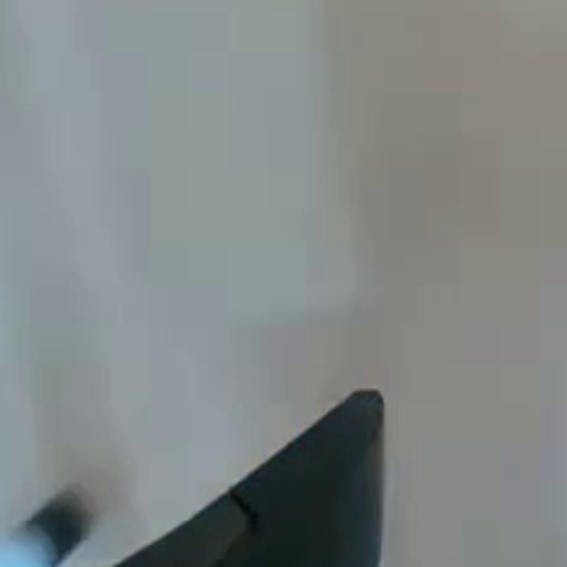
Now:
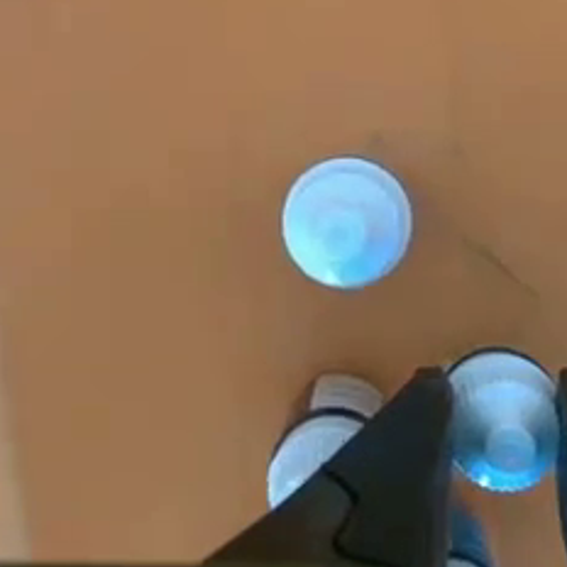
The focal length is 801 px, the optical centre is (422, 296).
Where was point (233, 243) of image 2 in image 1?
out of view
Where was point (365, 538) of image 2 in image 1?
on the gripper
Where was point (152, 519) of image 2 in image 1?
out of view
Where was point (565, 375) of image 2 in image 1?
on the gripper
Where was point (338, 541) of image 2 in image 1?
on the gripper
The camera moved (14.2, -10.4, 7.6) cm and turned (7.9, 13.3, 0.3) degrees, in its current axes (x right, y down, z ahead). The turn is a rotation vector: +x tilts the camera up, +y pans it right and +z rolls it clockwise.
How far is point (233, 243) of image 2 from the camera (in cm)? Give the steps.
Same point in image 1: out of view, so can't triangulate
Estimated depth ≈ 14.2 cm
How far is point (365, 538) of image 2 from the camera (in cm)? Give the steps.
Same point in image 1: it moves with the camera, so can't triangulate
Estimated depth ≈ 6.5 cm
